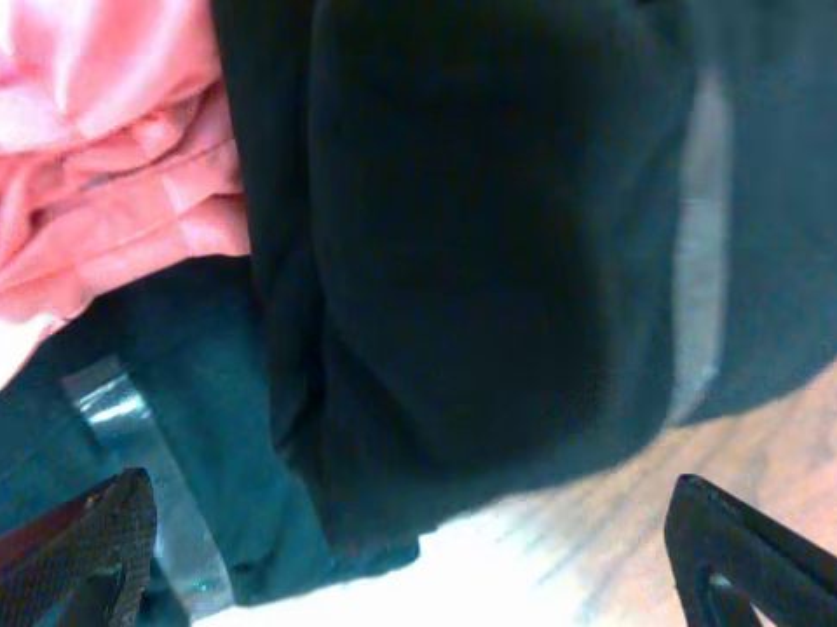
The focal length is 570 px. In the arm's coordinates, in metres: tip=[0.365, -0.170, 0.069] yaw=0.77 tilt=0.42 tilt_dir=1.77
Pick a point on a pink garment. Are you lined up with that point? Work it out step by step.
Pink garment: at (49, 183)
Spot straight below the gripper: (349, 405)
Gap right in the picture ~ -0.062 m
Gap up in the picture ~ 0.057 m
Picture right, in the arm's axes = (cos(yaw), sin(yaw)) = (cos(0.77), sin(0.77)) = (0.718, 0.696)
Picture up, in the arm's axes = (-sin(yaw), cos(yaw)) = (-0.696, 0.718)
Move = gap right * picture right + gap up * picture up = -0.062 * (0.718, 0.696) + 0.057 * (-0.696, 0.718) = (-0.084, -0.002) m
Target = tip + move = (0.365, -0.170) + (-0.084, -0.002) = (0.281, -0.172) m
Distance to move = sqrt((-0.084)**2 + (-0.002)**2) = 0.084 m
Lined up (within 0.02 m)? 0.084 >= 0.02, so no
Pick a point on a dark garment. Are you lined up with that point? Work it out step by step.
Dark garment: at (18, 460)
Spot straight below the gripper: (349, 405)
Gap right in the picture ~ -0.076 m
Gap up in the picture ~ 0.001 m
Picture right, in the arm's axes = (cos(yaw), sin(yaw)) = (cos(0.77), sin(0.77)) = (0.718, 0.696)
Picture up, in the arm's axes = (-sin(yaw), cos(yaw)) = (-0.696, 0.718)
Move = gap right * picture right + gap up * picture up = -0.076 * (0.718, 0.696) + 0.001 * (-0.696, 0.718) = (-0.055, -0.052) m
Target = tip + move = (0.365, -0.170) + (-0.055, -0.052) = (0.310, -0.222) m
Distance to move = sqrt((-0.055)**2 + (-0.052)**2) = 0.076 m
Lined up (within 0.02 m)? 0.076 >= 0.02, so no
